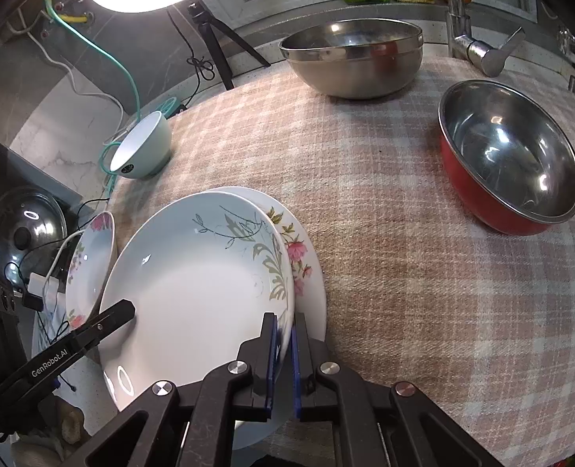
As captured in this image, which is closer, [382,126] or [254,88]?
[382,126]

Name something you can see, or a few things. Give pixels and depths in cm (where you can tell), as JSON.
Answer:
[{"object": "flower-edged plate", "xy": [301, 251], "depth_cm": 14.2}, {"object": "steel bowl", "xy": [354, 56], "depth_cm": 15.0}, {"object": "leaf plate", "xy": [187, 283], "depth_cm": 18.0}, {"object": "pot lid", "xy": [25, 228]}, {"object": "red steel-lined bowl", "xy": [506, 157]}, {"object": "tap", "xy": [478, 50]}]

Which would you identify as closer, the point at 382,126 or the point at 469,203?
the point at 469,203

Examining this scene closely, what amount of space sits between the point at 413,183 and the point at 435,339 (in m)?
0.110

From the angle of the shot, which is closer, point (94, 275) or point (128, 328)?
point (128, 328)

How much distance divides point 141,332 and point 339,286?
16.5cm

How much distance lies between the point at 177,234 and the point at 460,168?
0.209m

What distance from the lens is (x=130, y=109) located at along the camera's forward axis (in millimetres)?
550

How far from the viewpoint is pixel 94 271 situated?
11.71 inches

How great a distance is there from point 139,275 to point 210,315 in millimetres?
88

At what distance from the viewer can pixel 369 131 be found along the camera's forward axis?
0.639 ft

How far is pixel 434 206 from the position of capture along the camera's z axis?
0.149 meters

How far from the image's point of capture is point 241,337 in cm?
14.3

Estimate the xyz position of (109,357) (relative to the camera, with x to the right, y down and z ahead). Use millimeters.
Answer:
(-154, 102, 147)

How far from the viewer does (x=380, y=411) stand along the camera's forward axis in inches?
2.21

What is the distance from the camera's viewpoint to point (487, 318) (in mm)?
105

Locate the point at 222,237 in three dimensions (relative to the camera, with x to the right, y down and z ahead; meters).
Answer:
(-0.048, 0.003, 0.178)

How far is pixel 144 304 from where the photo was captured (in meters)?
0.180
